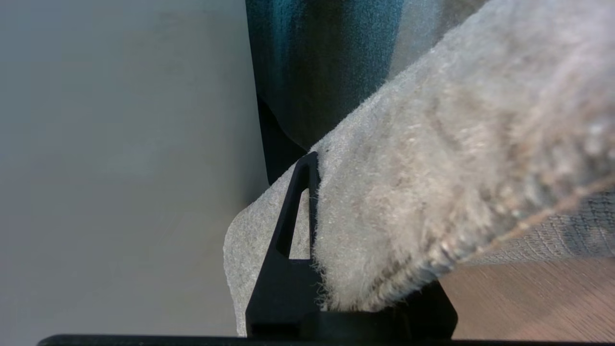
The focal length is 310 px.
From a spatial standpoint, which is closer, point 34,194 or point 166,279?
point 34,194

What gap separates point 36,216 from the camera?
0.529ft

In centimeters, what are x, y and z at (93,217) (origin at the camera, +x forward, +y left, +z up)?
(18.2, 12.9, -2.6)

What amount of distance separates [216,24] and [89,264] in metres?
0.171

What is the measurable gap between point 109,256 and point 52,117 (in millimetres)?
103

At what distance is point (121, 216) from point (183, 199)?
40 millimetres

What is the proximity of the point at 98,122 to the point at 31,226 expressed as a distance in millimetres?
68

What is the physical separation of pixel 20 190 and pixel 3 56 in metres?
0.065

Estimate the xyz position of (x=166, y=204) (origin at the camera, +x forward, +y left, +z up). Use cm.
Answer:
(21.2, 9.9, -2.1)

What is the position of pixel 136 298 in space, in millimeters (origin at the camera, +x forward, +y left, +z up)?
(242, 137, -98)

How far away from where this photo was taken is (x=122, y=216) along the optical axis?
194 millimetres

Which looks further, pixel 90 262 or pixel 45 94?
pixel 90 262

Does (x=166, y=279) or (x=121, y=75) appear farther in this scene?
(x=166, y=279)

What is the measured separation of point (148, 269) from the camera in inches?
9.18

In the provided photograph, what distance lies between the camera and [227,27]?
0.175 m

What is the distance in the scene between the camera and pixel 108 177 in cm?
17.5

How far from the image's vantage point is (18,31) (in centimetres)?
12.2

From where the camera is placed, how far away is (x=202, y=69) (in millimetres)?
178

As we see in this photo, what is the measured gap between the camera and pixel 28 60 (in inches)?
5.02

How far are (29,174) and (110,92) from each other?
0.183 ft

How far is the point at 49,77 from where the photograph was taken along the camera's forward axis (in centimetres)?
13.5
